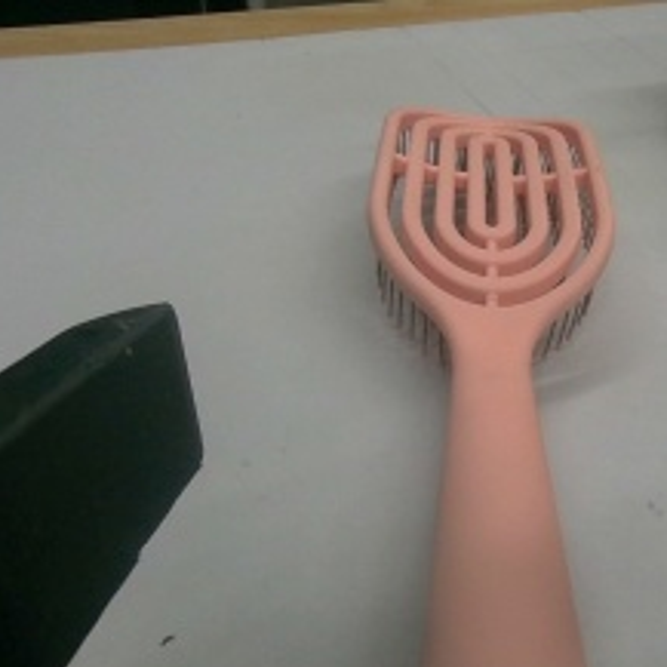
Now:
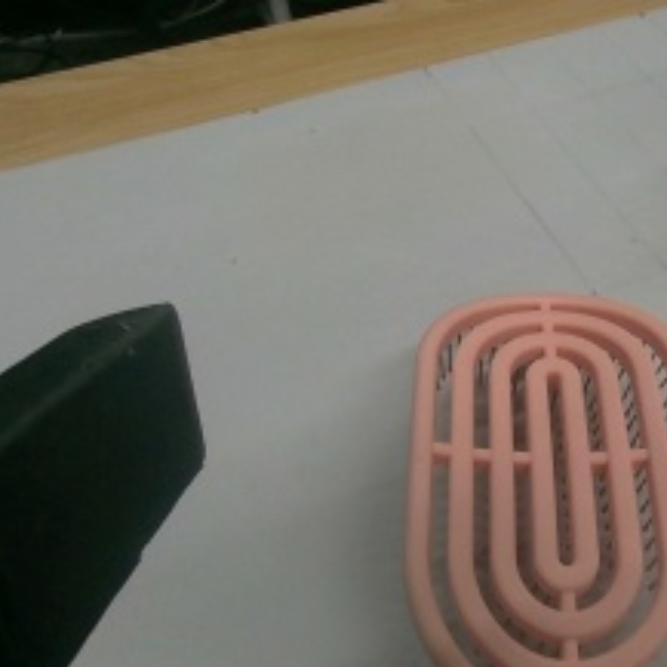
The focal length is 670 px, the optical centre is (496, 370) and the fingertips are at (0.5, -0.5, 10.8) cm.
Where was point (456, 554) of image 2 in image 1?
[409, 219]
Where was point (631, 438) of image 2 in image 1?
[544, 170]
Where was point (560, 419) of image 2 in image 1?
[492, 159]
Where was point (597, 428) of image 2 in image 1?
[520, 167]
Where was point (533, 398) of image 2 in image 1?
[472, 152]
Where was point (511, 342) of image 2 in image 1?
[455, 128]
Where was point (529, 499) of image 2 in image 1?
[465, 196]
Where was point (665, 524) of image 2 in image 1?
[565, 207]
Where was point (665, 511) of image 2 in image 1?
[566, 201]
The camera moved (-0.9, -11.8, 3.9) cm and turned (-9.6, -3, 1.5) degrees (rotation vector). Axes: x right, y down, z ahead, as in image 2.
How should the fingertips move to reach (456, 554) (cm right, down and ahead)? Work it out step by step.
Same point in image 1: (409, 219)
Lens distortion: small
With the camera's turn undone = (409, 219) rotated by (9.6, 3, -1.5) degrees = (435, 99)
Parallax in y = 99 − 554 = -455 px
Pixels from centre = 99 − 370 = -271 px
Depth = (focal length × move down − pixels from centre × move ahead) ÷ parallax = (670 × (-11.8) − (-271) × 3.9) ÷ (-455) = (-7906 − (-1056.9)) ÷ (-455) = -6849.1 ÷ (-455) = 15.1 cm
Right of the camera = (x − centre x) × depth ÷ focal length = (456 − 496) × 15.1 ÷ 670 = -0.9 cm
Down from the camera = (y − centre y) × depth ÷ focal length = (554 − 370) × 15.1 ÷ 670 = 4.1 cm
From the fingertips = (right, down, depth) − fingertips = (-0.9, 4.1, 15.1) − (0.5, -0.5, 10.8) = (-1.4, 4.6, 4.3) cm
Would closing now pinch that exact spot? no
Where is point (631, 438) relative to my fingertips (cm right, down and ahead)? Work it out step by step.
Same point in image 1: (544, 170)
Lens distortion: small
With the camera's turn undone = (544, 170) rotated by (9.6, 3, -1.5) degrees = (577, 37)
Parallax in y = 37 − 438 = -401 px
Pixels from centre = 37 − 370 = -333 px
Depth = (focal length × move down − pixels from centre × move ahead) ÷ parallax = (670 × (-11.8) − (-333) × 3.9) ÷ (-401) = (-7906 − (-1298.7)) ÷ (-401) = -6607.3 ÷ (-401) = 16.5 cm
Right of the camera = (x − centre x) × depth ÷ focal length = (631 − 496) × 16.5 ÷ 670 = 3.3 cm
Down from the camera = (y − centre y) × depth ÷ focal length = (438 − 370) × 16.5 ÷ 670 = 1.7 cm
From the fingertips = (right, down, depth) − fingertips = (3.3, 1.7, 16.5) − (0.5, -0.5, 10.8) = (2.8, 2.2, 5.7) cm
Would closing now pinch that exact spot? no
